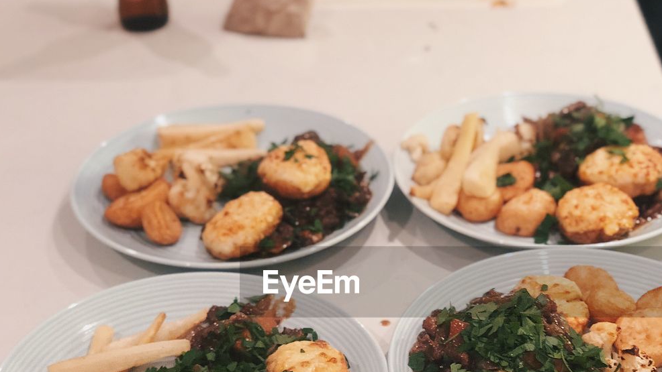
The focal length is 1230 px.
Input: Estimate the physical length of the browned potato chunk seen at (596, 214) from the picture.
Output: 6.5 centimetres
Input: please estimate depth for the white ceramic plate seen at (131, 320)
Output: 92.3 centimetres
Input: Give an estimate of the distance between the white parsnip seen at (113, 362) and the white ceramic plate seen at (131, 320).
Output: 6.9 centimetres
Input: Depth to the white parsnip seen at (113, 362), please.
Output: 86.0 centimetres
